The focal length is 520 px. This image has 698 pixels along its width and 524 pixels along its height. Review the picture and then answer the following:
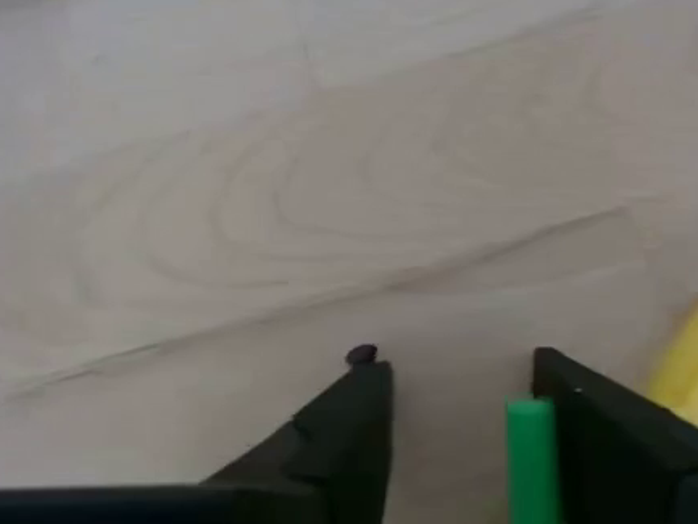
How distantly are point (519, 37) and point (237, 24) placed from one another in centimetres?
6.2

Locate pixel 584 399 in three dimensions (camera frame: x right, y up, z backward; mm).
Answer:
(36, -21, -76)

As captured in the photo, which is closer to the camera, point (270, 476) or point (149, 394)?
point (270, 476)

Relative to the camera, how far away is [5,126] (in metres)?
0.124

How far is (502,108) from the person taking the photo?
10.8 cm

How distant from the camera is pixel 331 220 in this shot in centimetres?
10.9

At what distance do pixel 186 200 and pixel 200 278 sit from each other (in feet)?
0.056

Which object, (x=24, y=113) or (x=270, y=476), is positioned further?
(x=24, y=113)

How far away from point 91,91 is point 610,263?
0.384 ft

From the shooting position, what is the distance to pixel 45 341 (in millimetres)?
114

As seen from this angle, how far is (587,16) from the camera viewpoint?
10.9cm

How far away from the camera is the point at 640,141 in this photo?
103mm

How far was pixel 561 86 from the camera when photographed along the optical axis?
107mm

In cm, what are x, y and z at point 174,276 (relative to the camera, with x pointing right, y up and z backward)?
(-3.5, -0.3, -11.2)

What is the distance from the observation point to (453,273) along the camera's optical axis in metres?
0.104

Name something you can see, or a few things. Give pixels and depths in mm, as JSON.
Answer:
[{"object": "green marker", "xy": [529, 476], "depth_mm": 77}]
